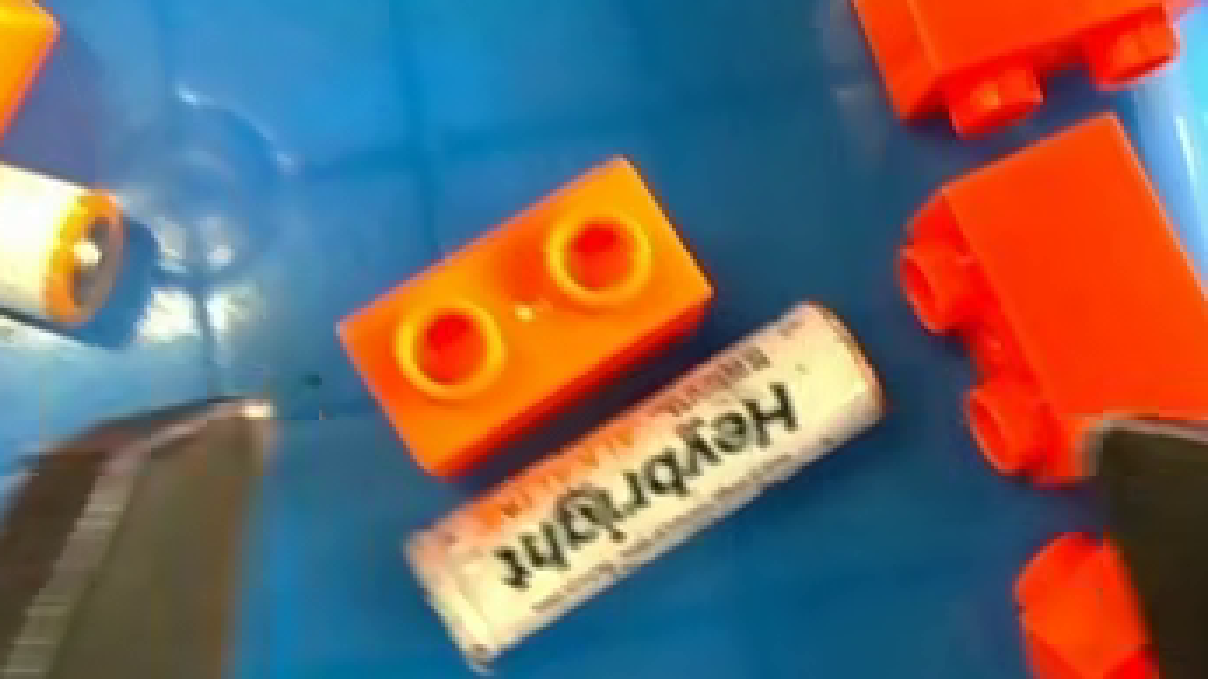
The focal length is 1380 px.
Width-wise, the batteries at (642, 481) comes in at 1.3 cm.
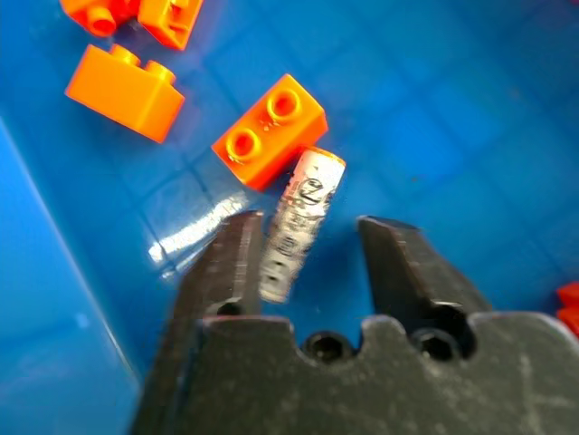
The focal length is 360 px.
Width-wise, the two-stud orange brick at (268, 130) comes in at 2.0 cm.
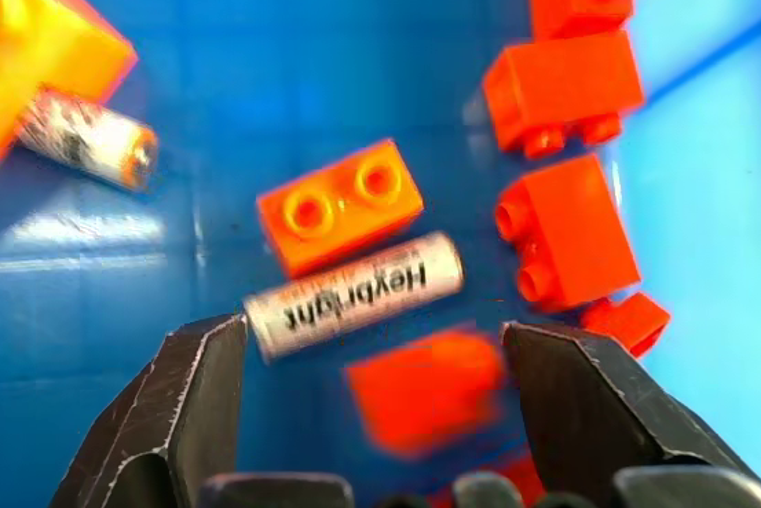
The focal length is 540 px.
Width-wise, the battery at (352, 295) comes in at 1.4 cm.
